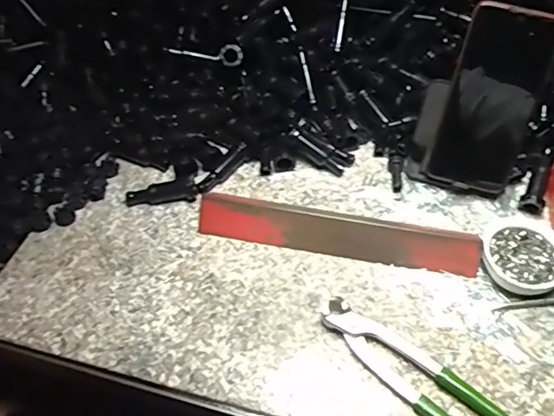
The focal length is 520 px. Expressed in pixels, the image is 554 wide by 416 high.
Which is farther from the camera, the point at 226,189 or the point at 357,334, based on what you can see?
the point at 226,189

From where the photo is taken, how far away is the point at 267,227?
0.501m

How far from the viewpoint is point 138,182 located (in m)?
0.559

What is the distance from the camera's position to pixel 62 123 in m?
0.590

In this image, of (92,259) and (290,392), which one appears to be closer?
(290,392)

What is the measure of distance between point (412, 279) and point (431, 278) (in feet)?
0.060

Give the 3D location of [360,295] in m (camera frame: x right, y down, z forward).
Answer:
(0.074, 0.077, 0.459)

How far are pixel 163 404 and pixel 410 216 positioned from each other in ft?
1.131

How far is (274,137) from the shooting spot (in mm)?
557

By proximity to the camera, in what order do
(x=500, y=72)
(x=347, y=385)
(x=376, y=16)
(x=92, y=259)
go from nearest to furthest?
(x=347, y=385) < (x=500, y=72) < (x=92, y=259) < (x=376, y=16)

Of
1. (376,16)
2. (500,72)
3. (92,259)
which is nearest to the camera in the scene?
(500,72)

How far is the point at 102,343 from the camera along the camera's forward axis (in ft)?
1.472

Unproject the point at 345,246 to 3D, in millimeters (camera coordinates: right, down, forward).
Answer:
(64, 36, 483)

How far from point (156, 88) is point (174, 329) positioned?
0.281m

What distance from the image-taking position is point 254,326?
447 millimetres

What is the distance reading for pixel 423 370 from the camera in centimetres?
41.2

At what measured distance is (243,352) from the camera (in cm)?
43.3

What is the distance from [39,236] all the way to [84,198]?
0.177 ft

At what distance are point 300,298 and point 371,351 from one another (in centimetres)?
7.7

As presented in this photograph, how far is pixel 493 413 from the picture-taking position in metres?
0.386

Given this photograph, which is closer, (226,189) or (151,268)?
(151,268)

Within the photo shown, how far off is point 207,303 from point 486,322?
0.242m

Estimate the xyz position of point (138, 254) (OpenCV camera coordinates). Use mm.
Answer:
(-127, 43, 501)
